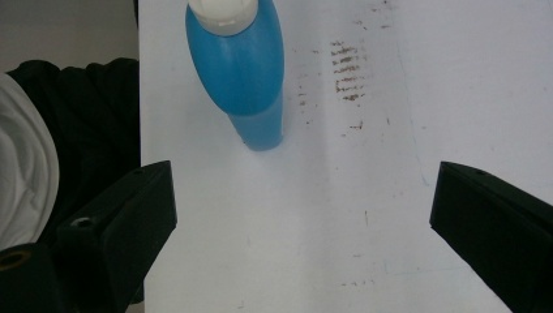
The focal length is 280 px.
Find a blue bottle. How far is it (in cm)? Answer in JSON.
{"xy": [232, 26], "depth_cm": 13.9}
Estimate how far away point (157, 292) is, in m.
0.291
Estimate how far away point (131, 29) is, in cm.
106.4
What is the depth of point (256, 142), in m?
0.272
